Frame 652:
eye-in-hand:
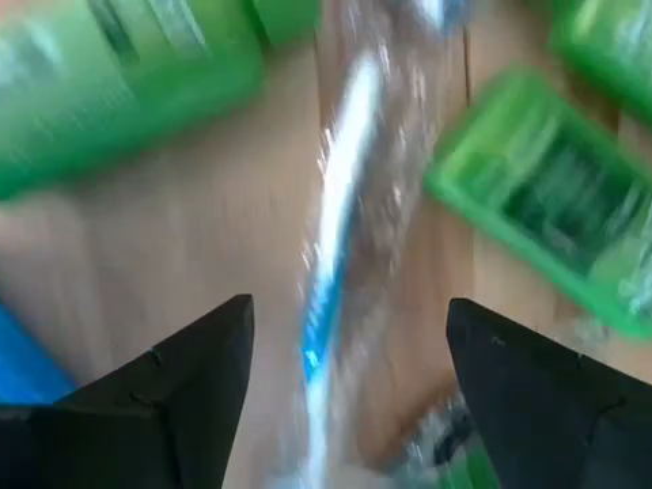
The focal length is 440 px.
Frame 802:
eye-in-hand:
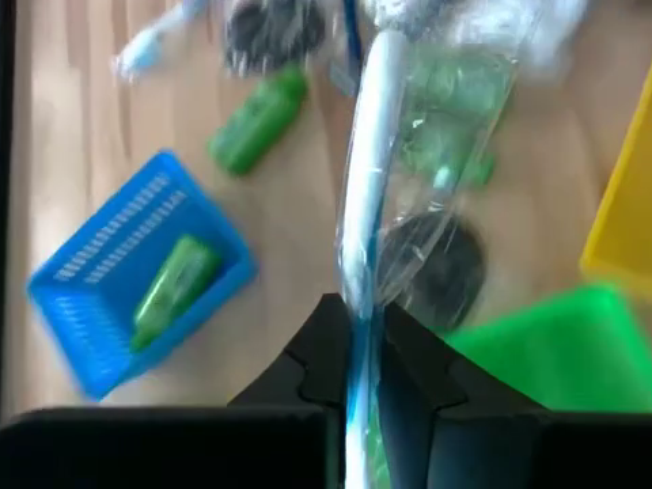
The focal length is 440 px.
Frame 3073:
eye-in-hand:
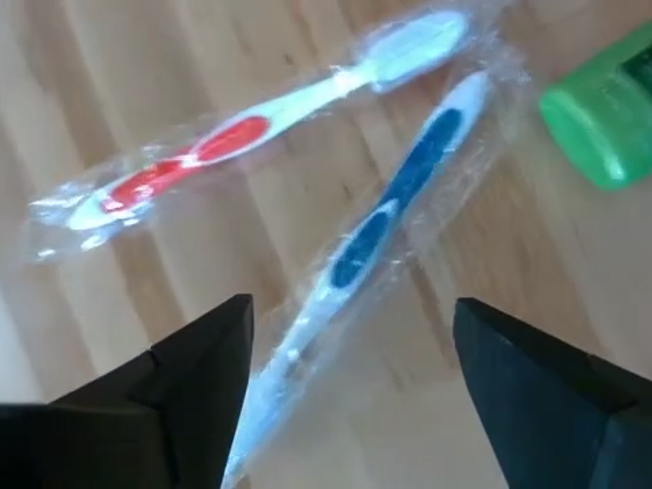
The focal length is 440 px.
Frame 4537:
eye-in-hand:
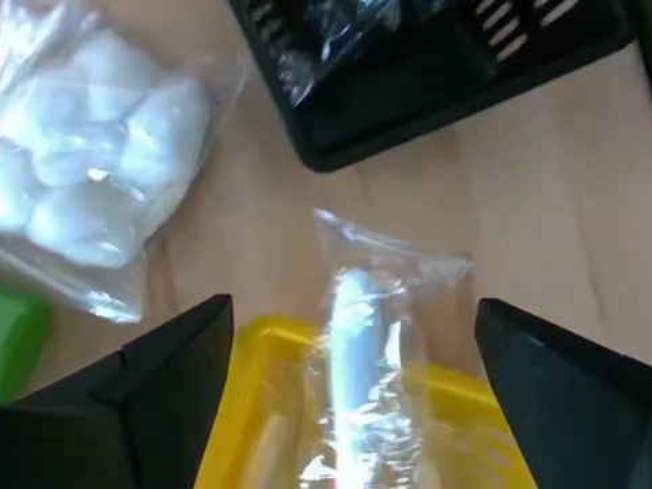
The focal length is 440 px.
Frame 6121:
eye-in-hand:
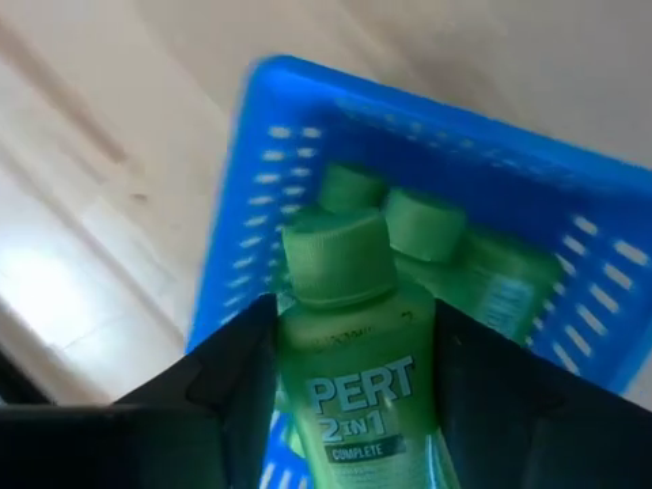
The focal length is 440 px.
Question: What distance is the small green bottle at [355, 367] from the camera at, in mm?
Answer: 88 mm

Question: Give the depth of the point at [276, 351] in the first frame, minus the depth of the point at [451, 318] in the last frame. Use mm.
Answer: 47 mm

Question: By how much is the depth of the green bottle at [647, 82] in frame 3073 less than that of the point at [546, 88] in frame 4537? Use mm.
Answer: 72 mm

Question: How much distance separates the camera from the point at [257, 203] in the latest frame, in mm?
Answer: 130 mm

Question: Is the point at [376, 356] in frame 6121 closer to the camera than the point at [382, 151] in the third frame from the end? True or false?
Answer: True

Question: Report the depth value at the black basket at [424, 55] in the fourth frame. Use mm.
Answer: 162 mm

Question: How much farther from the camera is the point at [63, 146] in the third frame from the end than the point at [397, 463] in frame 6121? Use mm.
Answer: 81 mm

